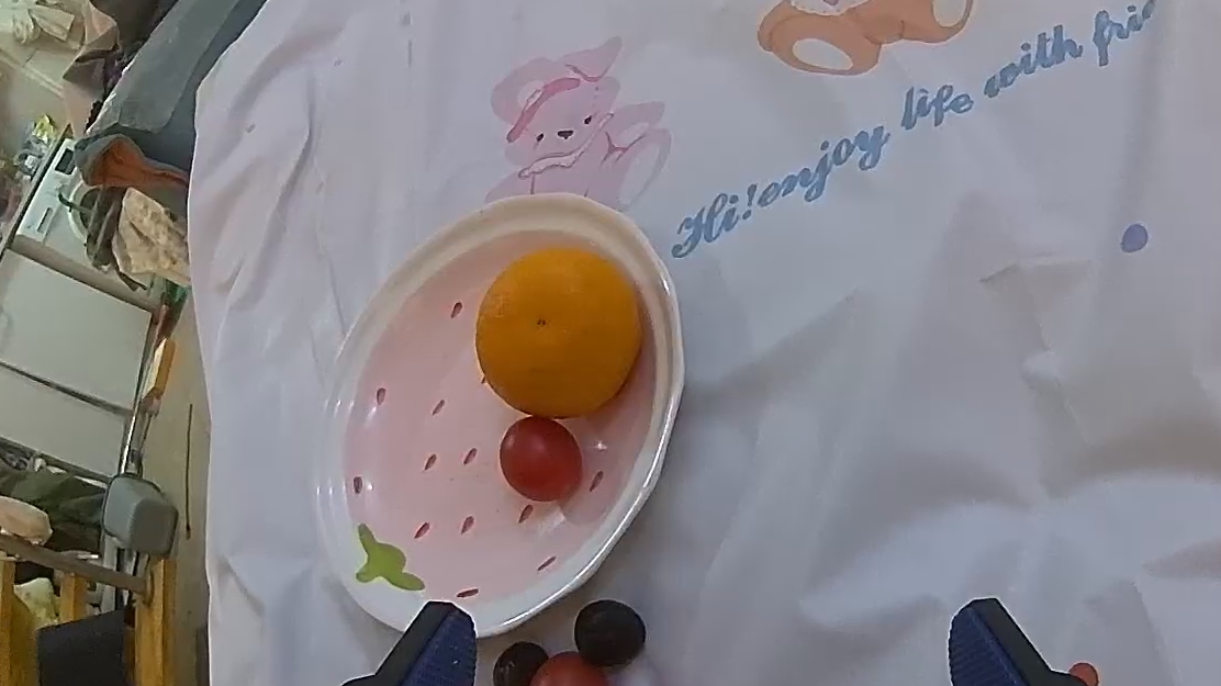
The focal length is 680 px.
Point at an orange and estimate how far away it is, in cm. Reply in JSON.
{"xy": [559, 324], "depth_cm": 23.1}
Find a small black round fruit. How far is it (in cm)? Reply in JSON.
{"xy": [607, 630], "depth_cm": 22.2}
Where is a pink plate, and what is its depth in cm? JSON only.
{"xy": [418, 512], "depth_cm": 29.0}
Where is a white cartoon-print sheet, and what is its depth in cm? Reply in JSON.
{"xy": [1108, 125], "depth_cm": 19.5}
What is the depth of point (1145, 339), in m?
0.171
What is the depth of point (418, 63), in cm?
41.2
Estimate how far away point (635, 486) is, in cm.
22.6
